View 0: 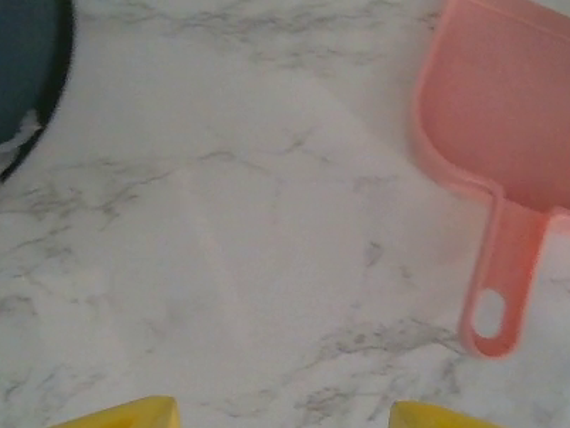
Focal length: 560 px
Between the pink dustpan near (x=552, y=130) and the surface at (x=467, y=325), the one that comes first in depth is the surface at (x=467, y=325).
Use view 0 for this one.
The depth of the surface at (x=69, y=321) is 0.281 m.
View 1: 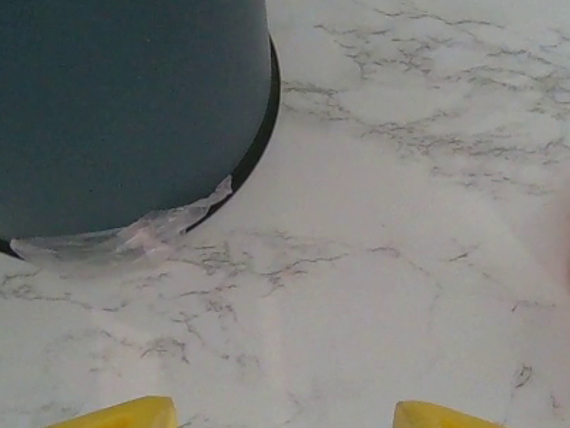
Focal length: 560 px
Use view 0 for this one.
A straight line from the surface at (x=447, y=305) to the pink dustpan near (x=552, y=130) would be 0.112 m long.
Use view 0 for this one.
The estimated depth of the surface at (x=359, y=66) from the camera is 0.313 m.
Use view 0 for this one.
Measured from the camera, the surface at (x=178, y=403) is 0.273 m away.
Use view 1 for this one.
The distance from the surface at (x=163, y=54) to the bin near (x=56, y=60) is 0.041 m.
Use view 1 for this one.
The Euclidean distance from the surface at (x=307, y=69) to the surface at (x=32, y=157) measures 0.200 m.
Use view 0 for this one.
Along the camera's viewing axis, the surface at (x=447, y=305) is 0.285 m out.
